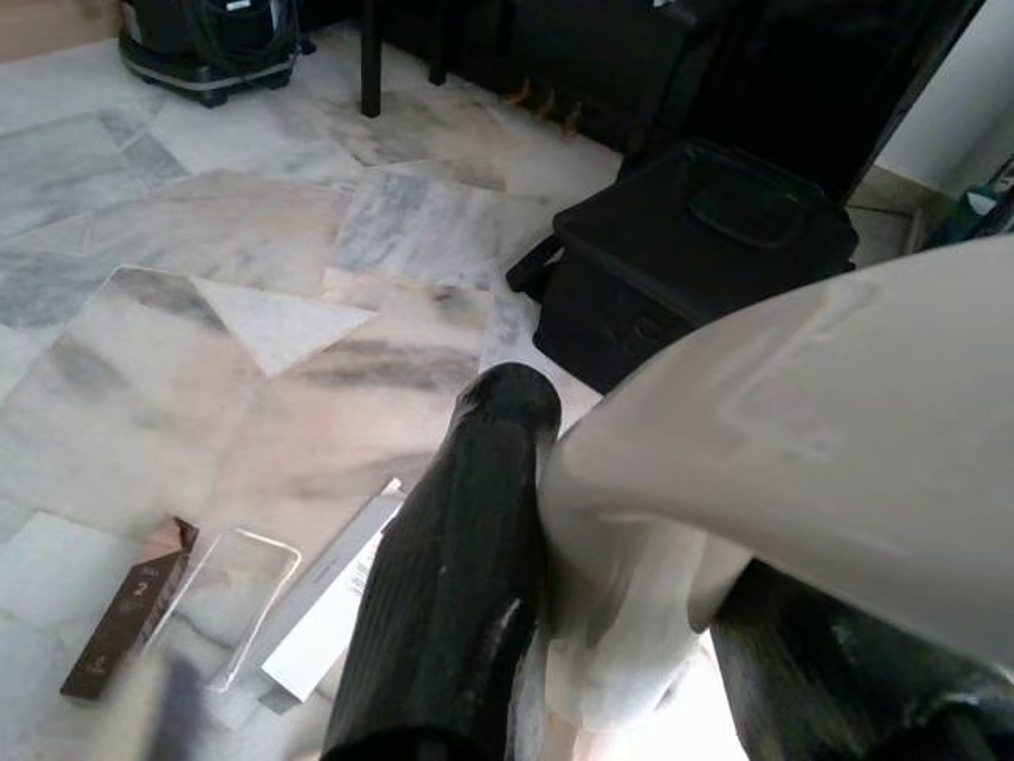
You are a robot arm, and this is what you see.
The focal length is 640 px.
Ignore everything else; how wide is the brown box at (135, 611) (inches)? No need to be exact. Approximately 2 inches
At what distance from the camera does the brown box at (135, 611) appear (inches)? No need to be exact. Approximately 27 inches
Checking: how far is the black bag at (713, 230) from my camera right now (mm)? Approximately 1041 millimetres
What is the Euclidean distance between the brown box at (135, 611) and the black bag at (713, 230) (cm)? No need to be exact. Approximately 95 centimetres
